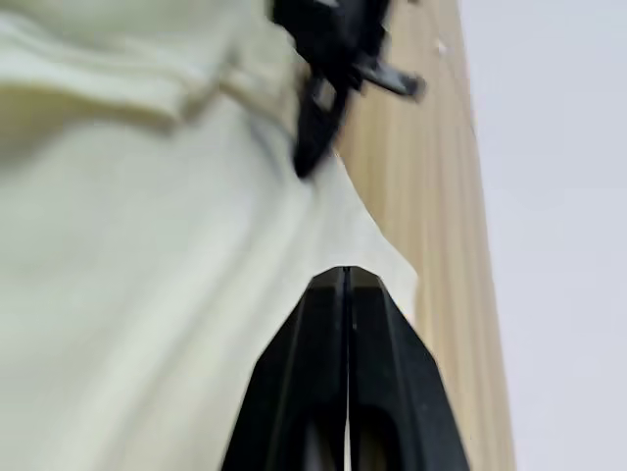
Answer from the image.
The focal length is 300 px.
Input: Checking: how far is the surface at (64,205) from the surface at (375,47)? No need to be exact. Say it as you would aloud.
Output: Twenty-one centimetres
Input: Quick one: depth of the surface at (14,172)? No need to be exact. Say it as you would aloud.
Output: Eleven centimetres
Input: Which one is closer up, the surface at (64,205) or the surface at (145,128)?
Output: The surface at (64,205)
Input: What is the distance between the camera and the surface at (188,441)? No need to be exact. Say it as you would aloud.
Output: Fifteen centimetres
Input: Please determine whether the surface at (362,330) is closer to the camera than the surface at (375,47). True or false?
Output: True
